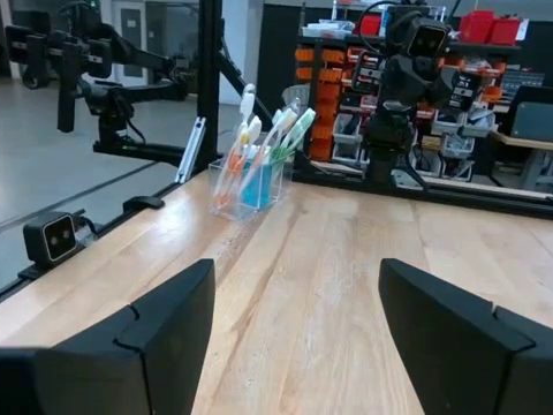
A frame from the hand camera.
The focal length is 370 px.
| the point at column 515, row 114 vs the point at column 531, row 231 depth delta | 141.3 centimeters |
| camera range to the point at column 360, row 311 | 39.0 centimeters |
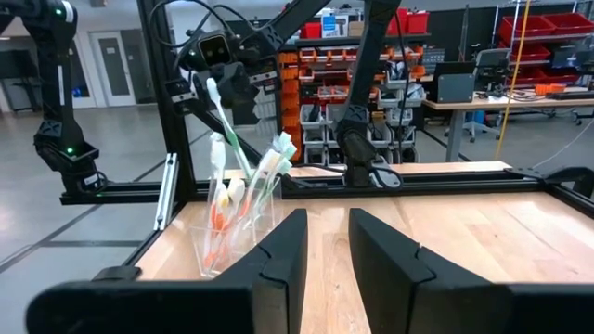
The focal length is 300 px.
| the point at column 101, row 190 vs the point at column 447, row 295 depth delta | 61.5 centimeters |
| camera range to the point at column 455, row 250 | 43.8 centimeters |
